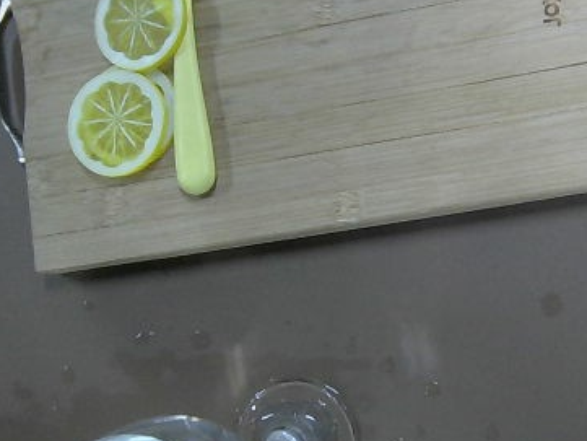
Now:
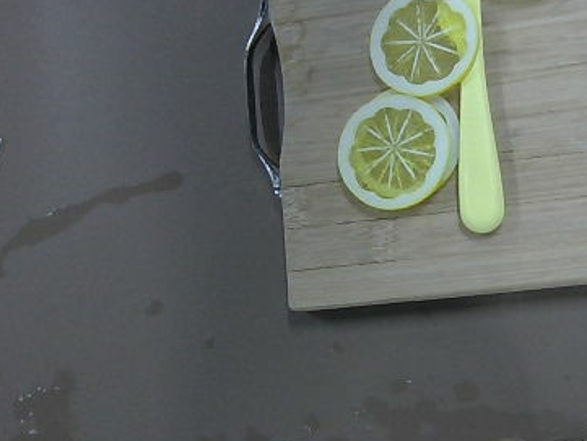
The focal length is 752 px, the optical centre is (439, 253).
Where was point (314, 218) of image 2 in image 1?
[54, 188]
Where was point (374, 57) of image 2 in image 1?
[98, 36]
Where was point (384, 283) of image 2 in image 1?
[117, 245]
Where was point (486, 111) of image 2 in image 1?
[197, 82]
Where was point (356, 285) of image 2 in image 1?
[93, 248]
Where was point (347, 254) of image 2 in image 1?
[83, 220]
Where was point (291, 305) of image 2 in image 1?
[37, 268]
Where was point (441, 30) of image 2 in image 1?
[154, 7]
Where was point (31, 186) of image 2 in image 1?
out of view
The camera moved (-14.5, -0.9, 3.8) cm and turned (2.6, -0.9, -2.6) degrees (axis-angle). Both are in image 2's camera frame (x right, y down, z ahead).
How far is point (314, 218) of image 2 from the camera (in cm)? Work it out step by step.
Same point in image 1: (54, 188)
Lens distortion: small
Without the rotation = (54, 188) rotated by (-2.6, 0.9, 2.6) degrees = (73, 206)
Parallax in x = 73 - 314 = -241 px
Pixels from centre = 73 - 439 = -366 px
Depth = (focal length * move right - pixels from centre * move ahead) / parallax = (752 * (-14.5) - (-366) * 3.8) / (-241) = (-10904 - (-1390.8)) / (-241) = -9513.2 / (-241) = 39.5 cm
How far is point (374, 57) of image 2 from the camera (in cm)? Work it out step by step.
Same point in image 1: (98, 36)
Lens distortion: small
Without the rotation = (98, 36) rotated by (-2.6, 0.9, 2.6) degrees = (125, 59)
Parallax in x = 125 - 374 = -249 px
Pixels from centre = 125 - 439 = -314 px
Depth = (focal length * move right - pixels from centre * move ahead) / parallax = (752 * (-14.5) - (-314) * 3.8) / (-249) = (-10904 - (-1193.2)) / (-249) = -9710.8 / (-249) = 39.0 cm
